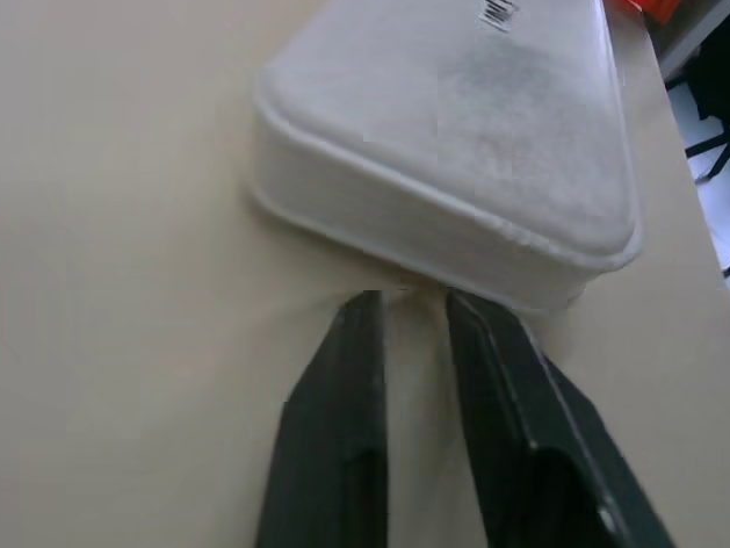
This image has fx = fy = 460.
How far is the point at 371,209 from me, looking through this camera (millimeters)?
93 mm
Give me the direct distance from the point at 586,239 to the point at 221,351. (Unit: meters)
0.075 m
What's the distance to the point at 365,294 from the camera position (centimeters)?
8.9 cm
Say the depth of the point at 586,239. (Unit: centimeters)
8.9 cm
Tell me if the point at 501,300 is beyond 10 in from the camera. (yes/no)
No
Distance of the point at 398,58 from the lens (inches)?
4.1 in
